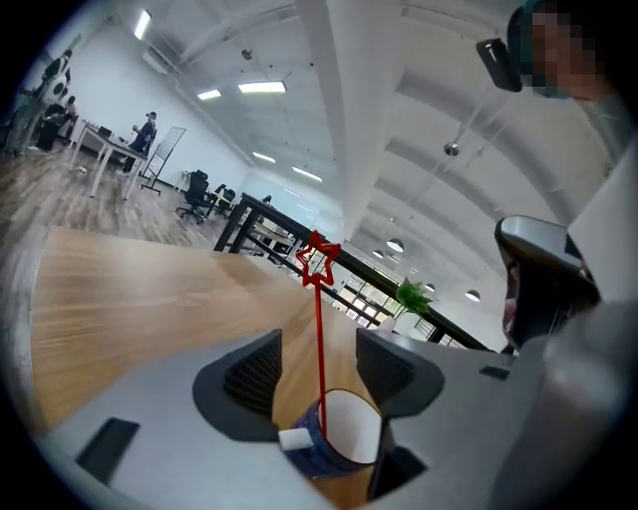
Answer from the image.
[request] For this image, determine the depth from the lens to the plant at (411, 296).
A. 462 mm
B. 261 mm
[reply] A
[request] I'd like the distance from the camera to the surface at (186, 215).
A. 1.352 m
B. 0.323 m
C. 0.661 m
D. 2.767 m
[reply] D
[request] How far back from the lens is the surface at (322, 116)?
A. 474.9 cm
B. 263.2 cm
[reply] B
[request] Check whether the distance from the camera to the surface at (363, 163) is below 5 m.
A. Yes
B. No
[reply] A
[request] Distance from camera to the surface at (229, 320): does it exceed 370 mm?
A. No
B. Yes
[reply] A
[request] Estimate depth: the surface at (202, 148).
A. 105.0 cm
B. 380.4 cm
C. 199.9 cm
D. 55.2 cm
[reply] B
